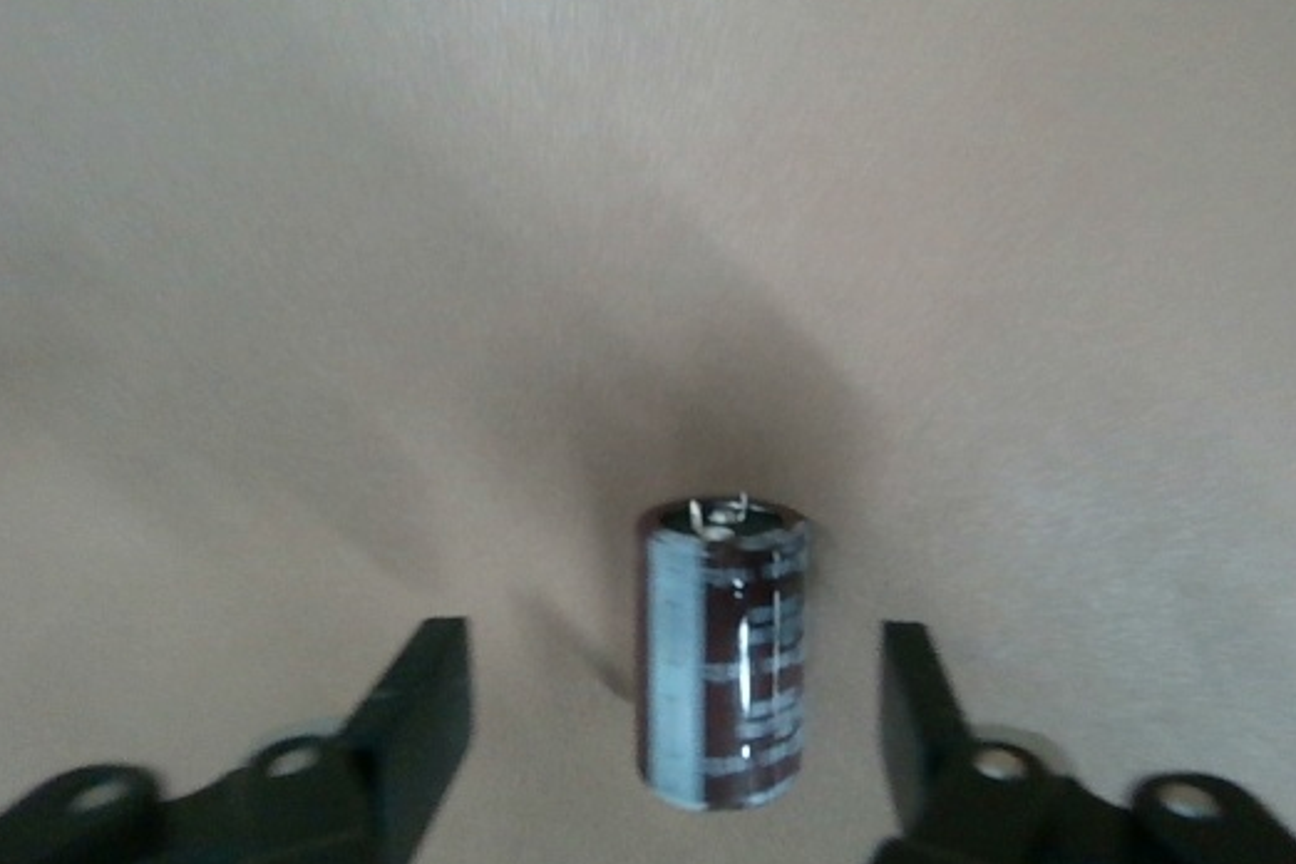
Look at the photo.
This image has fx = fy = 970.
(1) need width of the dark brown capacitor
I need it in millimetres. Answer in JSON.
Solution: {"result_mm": 28}
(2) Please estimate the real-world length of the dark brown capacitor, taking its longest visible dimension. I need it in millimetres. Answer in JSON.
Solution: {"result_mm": 52}
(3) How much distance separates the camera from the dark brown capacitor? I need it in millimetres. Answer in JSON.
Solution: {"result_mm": 158}
